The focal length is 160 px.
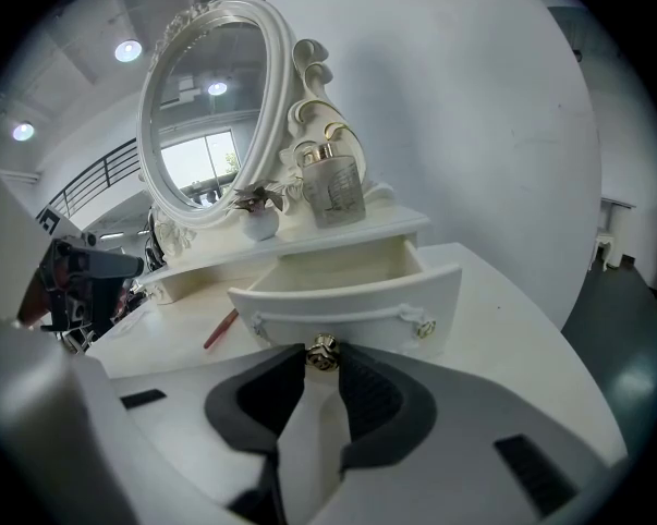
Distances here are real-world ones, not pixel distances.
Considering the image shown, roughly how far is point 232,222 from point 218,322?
210 millimetres

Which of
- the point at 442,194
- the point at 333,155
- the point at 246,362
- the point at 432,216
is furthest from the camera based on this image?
the point at 432,216

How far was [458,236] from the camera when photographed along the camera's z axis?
36.7cm

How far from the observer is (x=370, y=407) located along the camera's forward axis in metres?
0.067

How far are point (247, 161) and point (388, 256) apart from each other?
28.1 cm

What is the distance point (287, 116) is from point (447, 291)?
0.317m

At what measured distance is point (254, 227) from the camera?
219 millimetres

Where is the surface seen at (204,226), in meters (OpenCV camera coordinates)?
(-0.297, -0.089, 0.332)

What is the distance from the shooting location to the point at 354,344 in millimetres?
97

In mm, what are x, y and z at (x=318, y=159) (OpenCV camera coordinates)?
(-10, -117, 169)

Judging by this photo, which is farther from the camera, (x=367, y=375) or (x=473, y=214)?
(x=473, y=214)

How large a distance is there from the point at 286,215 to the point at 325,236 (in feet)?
0.532

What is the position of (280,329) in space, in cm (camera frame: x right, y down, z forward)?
(-3.5, 5.0, 11.4)

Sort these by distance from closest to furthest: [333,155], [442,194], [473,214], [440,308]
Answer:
[440,308]
[333,155]
[473,214]
[442,194]

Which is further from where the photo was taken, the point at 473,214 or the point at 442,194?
the point at 442,194

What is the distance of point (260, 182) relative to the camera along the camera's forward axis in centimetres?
21.8

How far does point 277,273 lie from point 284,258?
22mm

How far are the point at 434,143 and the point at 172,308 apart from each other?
30.33 inches

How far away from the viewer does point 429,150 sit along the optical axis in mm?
339

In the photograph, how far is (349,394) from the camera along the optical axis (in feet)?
0.278

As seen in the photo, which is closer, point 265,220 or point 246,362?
point 246,362

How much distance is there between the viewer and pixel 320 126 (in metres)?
0.220

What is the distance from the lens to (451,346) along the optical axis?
109 mm
